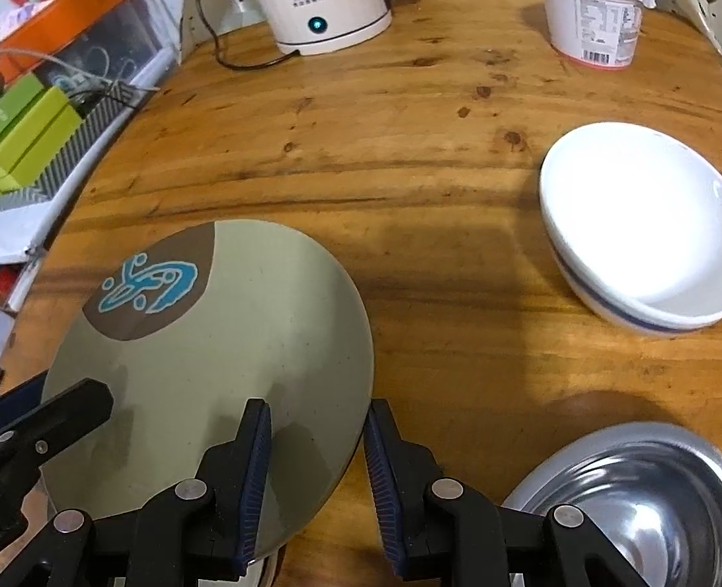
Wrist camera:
- distance camera to the surface at (339, 304): 0.136 meters
- distance from camera to the surface at (64, 78): 0.441 meters
- wooden table position in the image: (446, 155)
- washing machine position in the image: not in the image
- the beige plate seen at (213, 358) distance from lens: 0.143 meters
